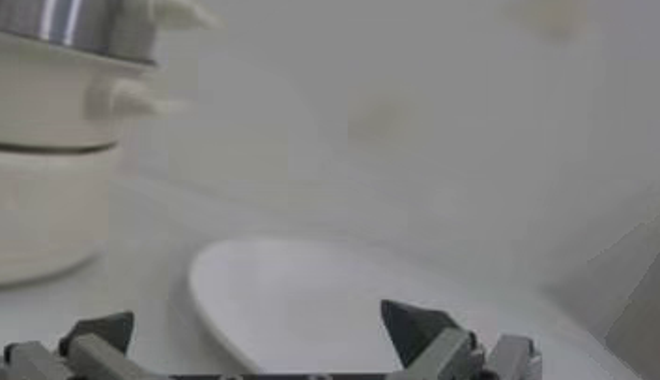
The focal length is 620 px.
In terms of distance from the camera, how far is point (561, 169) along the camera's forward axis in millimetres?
792

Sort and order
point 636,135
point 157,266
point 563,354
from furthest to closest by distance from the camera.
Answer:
point 636,135 > point 563,354 > point 157,266

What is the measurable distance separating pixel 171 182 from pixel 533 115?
1.450 feet

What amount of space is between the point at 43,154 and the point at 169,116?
40.6cm

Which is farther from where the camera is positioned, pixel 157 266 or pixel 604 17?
pixel 604 17

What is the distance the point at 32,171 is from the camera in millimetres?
324

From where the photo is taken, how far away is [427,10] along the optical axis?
744 mm

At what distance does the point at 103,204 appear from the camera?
0.410 metres

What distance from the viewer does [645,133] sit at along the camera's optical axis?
2.613 ft

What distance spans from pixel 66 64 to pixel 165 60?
41.8 centimetres

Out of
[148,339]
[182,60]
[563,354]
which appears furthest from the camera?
[182,60]

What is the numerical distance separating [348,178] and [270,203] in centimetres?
10.0

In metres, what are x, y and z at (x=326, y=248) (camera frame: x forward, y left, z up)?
(0.565, 0.005, -0.052)

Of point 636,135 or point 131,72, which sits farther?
point 636,135

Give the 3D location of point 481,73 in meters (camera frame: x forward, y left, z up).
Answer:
(0.763, -0.176, 0.138)

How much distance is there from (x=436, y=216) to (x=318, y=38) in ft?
0.851

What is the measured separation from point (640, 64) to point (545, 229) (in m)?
0.221

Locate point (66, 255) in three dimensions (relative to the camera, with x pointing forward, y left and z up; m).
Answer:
(0.378, 0.170, -0.043)

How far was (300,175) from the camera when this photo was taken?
0.758 meters

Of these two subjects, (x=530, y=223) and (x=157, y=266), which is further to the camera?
(x=530, y=223)

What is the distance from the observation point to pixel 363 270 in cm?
57.0

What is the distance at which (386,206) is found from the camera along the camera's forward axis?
776 millimetres

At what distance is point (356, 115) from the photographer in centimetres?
75.4
